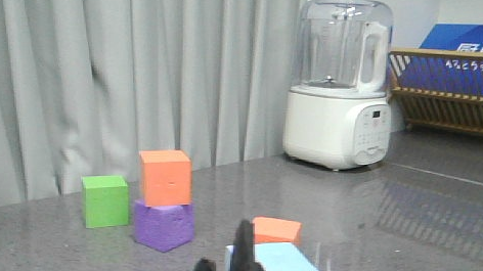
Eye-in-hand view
Operator: Looking at the green cube at (104, 192), how wide is it? Answer in a sentence.
Robot: The true width of the green cube at (104, 192) is 2.5 inches.
